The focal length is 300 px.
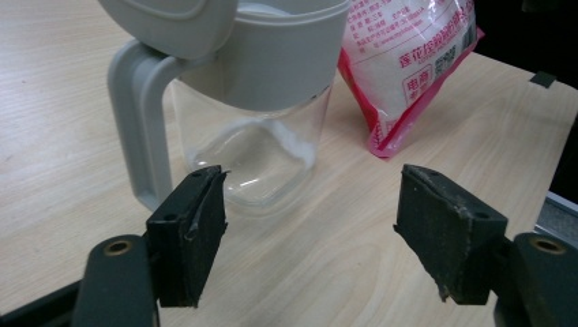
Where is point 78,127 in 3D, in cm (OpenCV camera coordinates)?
(-14.5, -2.5, 20.2)

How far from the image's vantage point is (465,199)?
0.075m

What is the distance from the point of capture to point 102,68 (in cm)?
26.2

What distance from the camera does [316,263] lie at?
0.152 meters

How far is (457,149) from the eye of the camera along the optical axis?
0.802ft

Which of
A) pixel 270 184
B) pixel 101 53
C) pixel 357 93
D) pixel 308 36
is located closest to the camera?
pixel 308 36

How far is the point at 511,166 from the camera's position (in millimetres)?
236

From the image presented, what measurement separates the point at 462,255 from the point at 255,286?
9.7 cm

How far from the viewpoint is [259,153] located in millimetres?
200

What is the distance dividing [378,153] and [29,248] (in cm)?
21.1

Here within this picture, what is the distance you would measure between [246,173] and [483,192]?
0.167 metres

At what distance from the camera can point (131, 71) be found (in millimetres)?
103

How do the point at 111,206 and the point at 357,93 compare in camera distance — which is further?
the point at 357,93

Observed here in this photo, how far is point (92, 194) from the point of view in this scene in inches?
6.46

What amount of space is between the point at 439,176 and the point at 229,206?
11.5cm

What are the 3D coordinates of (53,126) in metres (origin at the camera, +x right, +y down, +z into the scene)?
(-0.160, -0.026, 0.200)

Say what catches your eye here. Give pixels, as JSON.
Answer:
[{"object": "jar", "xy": [252, 128]}]

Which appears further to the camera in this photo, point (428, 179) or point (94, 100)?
point (94, 100)
